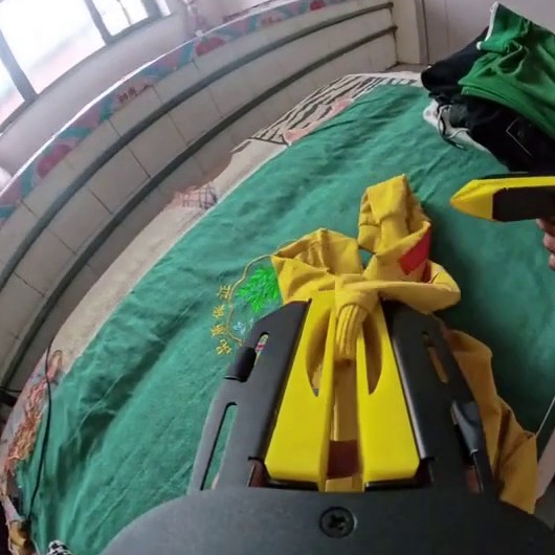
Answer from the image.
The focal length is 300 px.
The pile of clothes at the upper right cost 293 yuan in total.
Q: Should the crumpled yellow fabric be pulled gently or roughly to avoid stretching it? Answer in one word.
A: Gently
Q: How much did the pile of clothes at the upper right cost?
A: The pile of clothes cost 293 yuan in total.
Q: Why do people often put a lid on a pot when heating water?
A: A lid keeps heat in, so the water boils sooner.
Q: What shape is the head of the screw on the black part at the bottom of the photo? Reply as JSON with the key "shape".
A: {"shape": "round"}
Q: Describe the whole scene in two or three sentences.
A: A gripper with two jaws is held over a crumpled piece of fabric lying on a large spread-out cloth. A pile of clothes sits at the upper right, with another gripper tip just below it. A tiled wall with dark rails runs along the left, and a bright window is above it.
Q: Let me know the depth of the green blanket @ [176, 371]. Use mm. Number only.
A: 495
